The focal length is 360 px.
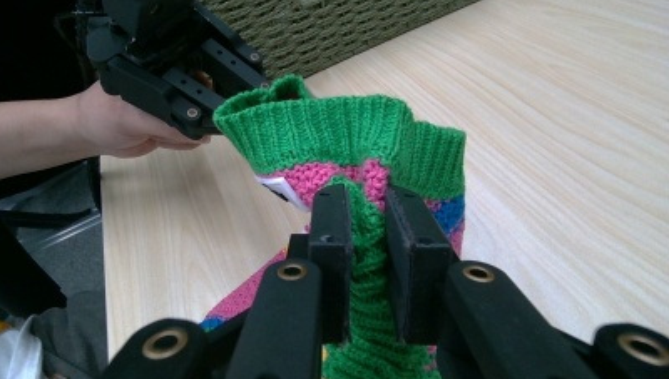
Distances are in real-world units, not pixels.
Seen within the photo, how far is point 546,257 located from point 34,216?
1474 millimetres

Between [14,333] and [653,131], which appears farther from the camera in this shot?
[14,333]

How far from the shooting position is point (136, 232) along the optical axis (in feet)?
0.999

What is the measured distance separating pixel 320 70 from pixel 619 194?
29.1 centimetres

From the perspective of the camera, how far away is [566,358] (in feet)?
0.160

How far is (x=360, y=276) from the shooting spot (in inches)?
3.68

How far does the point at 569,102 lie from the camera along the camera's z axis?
0.294 meters

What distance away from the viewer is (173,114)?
19.6cm

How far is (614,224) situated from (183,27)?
11.25 inches

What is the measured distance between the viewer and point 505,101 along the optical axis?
0.310m

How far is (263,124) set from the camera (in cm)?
12.2

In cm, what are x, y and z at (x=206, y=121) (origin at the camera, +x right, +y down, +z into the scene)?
(-7.0, -3.8, 19.7)

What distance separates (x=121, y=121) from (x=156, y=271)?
0.116 metres

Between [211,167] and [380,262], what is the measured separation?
0.912ft

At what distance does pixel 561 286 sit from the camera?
0.685 feet

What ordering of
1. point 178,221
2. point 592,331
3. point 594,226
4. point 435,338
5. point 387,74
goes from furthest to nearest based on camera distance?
point 387,74 → point 178,221 → point 594,226 → point 592,331 → point 435,338

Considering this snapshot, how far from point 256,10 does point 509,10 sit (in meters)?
0.271

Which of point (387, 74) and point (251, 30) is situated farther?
point (387, 74)

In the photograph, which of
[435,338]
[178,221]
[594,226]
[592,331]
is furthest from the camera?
[178,221]

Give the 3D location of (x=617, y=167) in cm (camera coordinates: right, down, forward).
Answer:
(19.2, -1.5, 24.9)

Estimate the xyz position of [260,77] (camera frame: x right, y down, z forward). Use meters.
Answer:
(-0.044, -0.067, 0.215)

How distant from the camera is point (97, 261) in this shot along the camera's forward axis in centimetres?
111.9

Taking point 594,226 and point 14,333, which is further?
point 14,333
